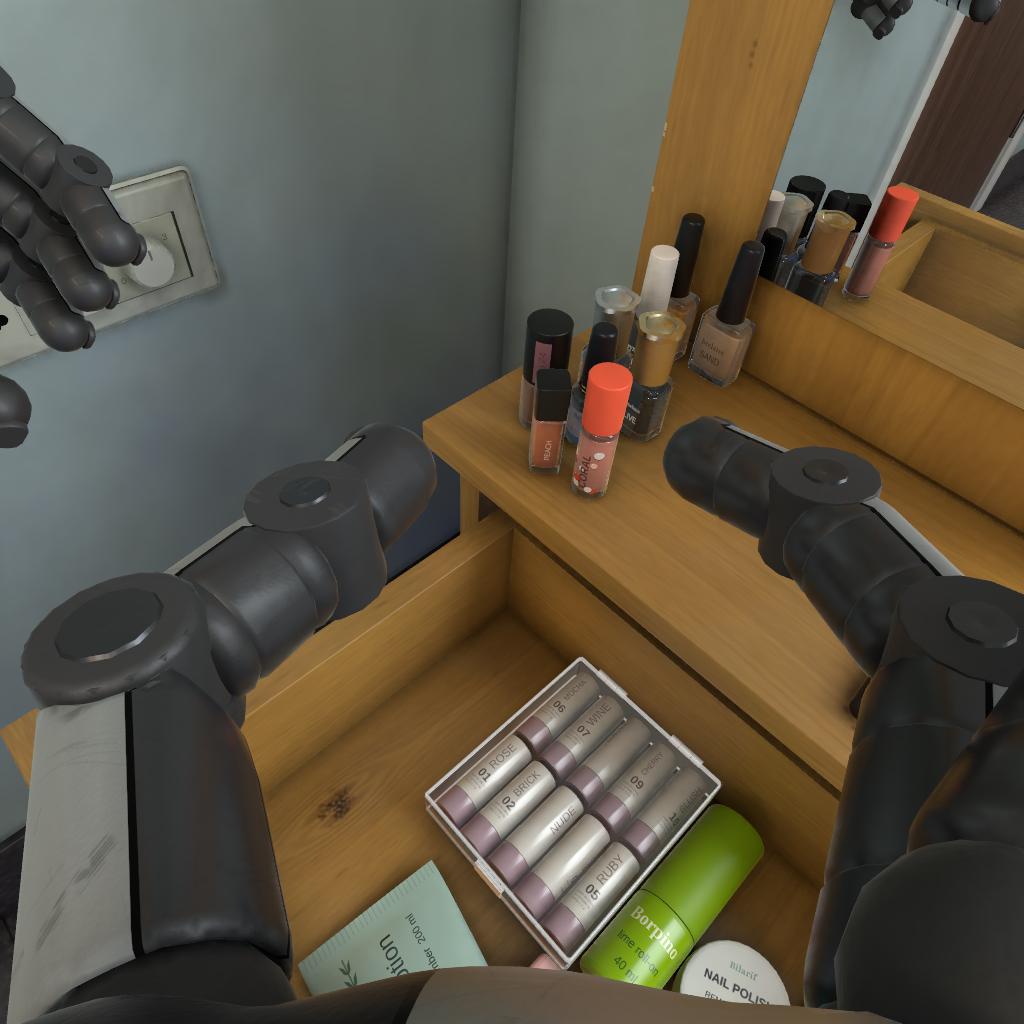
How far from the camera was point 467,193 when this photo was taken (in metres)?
0.669

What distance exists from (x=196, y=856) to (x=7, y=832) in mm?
879

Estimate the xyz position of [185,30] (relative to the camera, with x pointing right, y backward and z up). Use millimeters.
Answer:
(-197, -434, 291)

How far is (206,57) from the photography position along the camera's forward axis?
1.477 ft

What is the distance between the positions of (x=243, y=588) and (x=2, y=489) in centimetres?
53.7

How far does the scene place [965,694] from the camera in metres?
0.076

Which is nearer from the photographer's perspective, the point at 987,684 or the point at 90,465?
the point at 987,684

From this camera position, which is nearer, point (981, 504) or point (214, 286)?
point (981, 504)

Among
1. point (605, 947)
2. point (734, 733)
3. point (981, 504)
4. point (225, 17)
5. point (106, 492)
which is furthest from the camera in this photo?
point (106, 492)

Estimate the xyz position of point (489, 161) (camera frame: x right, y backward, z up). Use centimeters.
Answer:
(-2.1, -66.5, 32.4)

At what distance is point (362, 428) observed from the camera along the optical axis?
0.135 metres

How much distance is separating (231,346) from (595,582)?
40.0cm

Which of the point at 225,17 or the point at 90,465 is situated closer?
the point at 225,17

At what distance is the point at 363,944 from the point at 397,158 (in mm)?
557

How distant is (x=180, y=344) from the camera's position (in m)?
0.553

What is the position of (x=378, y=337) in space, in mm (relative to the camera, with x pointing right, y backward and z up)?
(-129, -697, 169)

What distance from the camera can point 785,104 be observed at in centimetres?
33.6

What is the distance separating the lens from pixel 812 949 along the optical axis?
0.064m

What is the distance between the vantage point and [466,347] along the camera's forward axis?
0.801m

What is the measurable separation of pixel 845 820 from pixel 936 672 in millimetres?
20

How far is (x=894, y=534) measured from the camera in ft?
0.319

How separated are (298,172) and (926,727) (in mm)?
578

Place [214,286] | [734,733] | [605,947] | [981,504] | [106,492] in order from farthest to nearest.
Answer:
[106,492] > [214,286] > [981,504] > [734,733] > [605,947]
